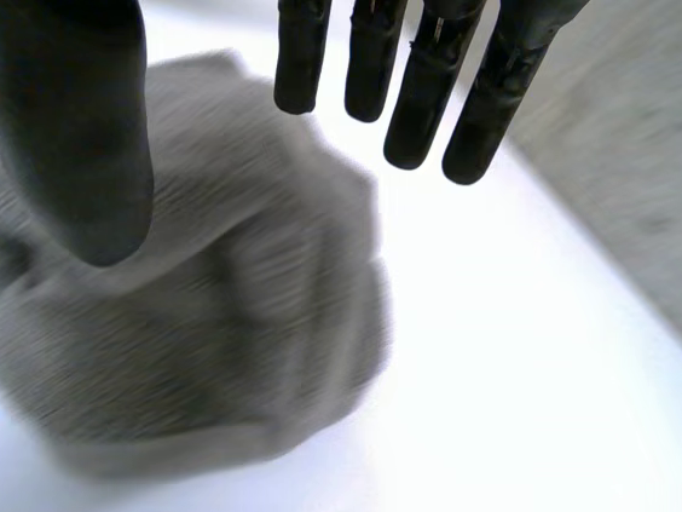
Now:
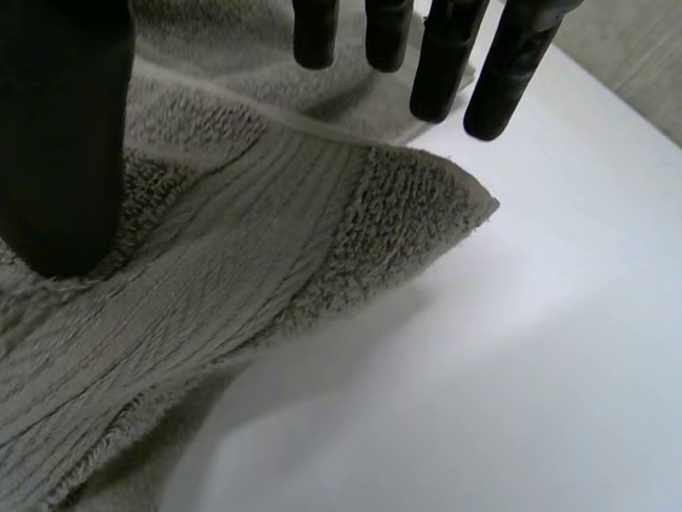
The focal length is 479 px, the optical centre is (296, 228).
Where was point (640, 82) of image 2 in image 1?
[523, 138]
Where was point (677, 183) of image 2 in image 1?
[544, 220]
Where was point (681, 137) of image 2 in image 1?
[547, 182]
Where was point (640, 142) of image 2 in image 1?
[521, 186]
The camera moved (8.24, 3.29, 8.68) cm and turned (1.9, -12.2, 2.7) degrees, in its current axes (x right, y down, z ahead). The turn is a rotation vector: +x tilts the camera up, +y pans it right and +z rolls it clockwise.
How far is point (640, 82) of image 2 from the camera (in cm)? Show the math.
In image 1: (523, 138)
Lens distortion: small
Without the rotation = (523, 138) rotated by (-1.9, 12.2, -2.7) degrees = (657, 129)
Disparity in y = 129 − 82 = 47 px
Pixels from centre = 129 − 228 = -99 px
Depth = (focal length × move down − pixels from centre × move ahead) / disparity = (479 × 3.29 − (-99) × 8.68) / 47 = (1575.91 − (-859.32)) / 47 = 2435.23 / 47 = 51.8 cm
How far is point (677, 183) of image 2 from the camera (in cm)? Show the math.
In image 1: (544, 220)
Lens distortion: small
Without the rotation = (544, 220) rotated by (-1.9, 12.2, -2.7) degrees = (691, 220)
Disparity in y = 220 − 183 = 37 px
Pixels from centre = 220 − 228 = -8 px
Depth = (focal length × move down − pixels from centre × move ahead) / disparity = (479 × 3.29 − (-8) × 8.68) / 37 = (1575.91 − (-69.44)) / 37 = 1645.35 / 37 = 44.5 cm
